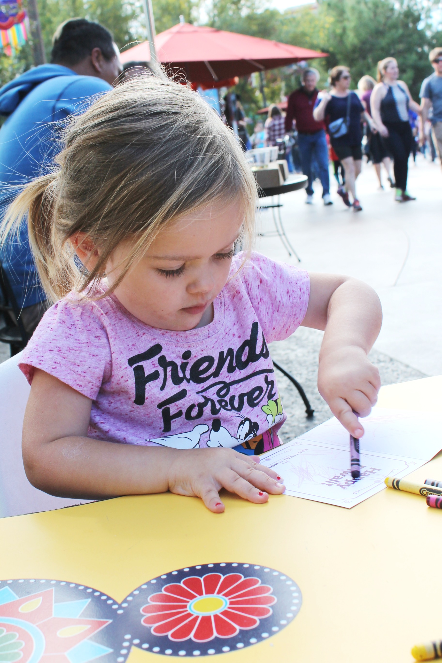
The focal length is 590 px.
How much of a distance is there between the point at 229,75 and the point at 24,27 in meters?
3.01

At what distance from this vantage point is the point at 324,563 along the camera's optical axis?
58 centimetres

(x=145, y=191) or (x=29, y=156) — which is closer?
(x=145, y=191)

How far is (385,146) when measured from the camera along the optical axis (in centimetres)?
696

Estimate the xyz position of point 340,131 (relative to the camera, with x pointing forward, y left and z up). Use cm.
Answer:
(706, -144, 241)

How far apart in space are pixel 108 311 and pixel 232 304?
0.27m

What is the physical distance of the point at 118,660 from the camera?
48cm

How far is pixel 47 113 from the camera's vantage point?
2273mm

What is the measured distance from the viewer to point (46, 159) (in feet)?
6.84

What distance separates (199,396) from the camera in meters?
1.06

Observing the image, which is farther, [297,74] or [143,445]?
[297,74]

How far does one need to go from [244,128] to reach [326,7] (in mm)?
26943

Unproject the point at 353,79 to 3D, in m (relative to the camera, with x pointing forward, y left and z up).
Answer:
(31.98, -7.23, 13.75)

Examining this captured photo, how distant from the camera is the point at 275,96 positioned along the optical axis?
33781 mm

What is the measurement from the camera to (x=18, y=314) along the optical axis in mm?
2135

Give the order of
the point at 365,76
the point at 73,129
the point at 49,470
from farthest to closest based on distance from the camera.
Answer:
the point at 365,76 → the point at 73,129 → the point at 49,470

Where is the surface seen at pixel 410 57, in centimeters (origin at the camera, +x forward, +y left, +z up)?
(2902, -936, 1357)

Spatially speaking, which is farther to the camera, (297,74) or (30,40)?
(297,74)

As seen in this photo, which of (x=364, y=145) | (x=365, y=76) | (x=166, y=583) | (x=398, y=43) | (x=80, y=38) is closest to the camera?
(x=166, y=583)

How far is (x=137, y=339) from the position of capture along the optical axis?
103 centimetres

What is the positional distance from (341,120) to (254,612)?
7.22 m

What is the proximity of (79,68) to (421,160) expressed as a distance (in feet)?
40.9

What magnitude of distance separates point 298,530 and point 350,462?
200 mm
